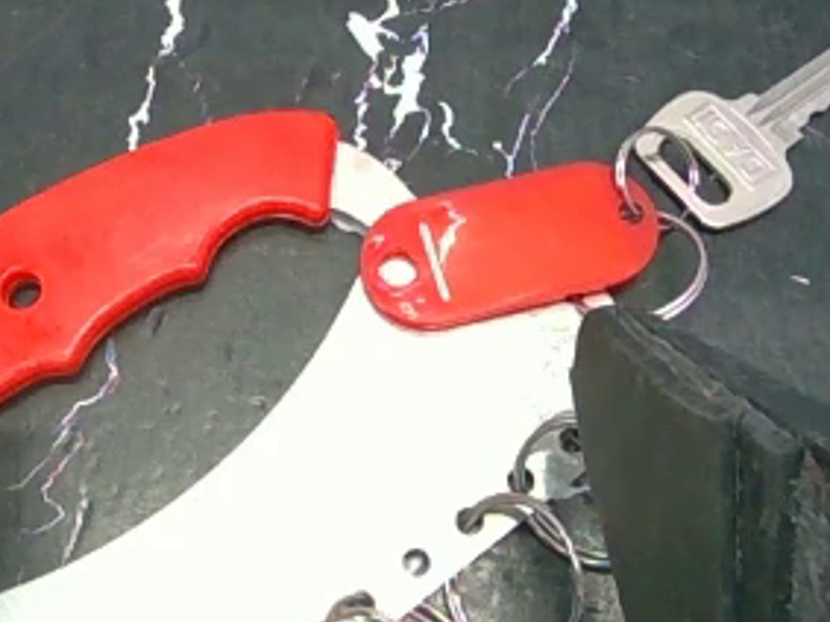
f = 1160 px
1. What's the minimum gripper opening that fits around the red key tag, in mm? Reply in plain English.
21 mm, roughly.
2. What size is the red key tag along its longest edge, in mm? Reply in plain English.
It's 50 mm long.
